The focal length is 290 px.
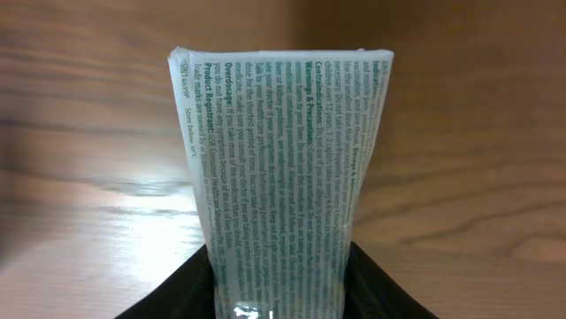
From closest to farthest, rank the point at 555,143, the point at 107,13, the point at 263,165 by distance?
the point at 263,165
the point at 107,13
the point at 555,143

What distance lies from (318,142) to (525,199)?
0.179m

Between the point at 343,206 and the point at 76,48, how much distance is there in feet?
0.511

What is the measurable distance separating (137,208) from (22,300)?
0.106 m

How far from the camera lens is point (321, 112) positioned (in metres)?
0.079

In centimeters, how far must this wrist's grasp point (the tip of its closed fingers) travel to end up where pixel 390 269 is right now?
12.8

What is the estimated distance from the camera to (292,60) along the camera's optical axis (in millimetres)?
76

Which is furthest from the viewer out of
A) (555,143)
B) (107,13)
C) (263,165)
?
(555,143)

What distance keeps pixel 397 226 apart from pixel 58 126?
0.684ft

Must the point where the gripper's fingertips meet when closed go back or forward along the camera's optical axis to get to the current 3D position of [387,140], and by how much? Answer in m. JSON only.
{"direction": "forward", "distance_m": 0.072}

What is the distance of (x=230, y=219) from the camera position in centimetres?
8.4

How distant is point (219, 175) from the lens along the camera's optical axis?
0.081 m

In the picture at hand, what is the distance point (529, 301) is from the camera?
0.669 feet

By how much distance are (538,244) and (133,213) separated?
26.4 centimetres

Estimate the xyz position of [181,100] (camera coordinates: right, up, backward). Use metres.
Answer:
(-0.026, 0.015, -0.077)

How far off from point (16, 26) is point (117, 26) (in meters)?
0.049

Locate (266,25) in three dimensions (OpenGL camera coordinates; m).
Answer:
(-0.007, 0.069, -0.148)

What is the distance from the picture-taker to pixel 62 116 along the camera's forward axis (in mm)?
156

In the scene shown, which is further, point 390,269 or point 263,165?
point 390,269

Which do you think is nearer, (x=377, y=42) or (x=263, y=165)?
(x=263, y=165)

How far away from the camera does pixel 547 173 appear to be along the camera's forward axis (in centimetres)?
17.6

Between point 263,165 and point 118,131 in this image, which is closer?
point 263,165

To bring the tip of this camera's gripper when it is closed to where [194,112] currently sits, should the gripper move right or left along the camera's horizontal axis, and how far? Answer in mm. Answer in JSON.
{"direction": "left", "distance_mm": 23}

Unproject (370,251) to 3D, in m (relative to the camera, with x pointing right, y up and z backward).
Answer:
(0.059, -0.061, -0.187)

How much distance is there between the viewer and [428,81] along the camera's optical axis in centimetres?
15.8

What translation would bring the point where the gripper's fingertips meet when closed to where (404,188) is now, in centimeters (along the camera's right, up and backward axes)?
(7.6, 1.6, -8.1)

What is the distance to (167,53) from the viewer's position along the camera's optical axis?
15.0 cm
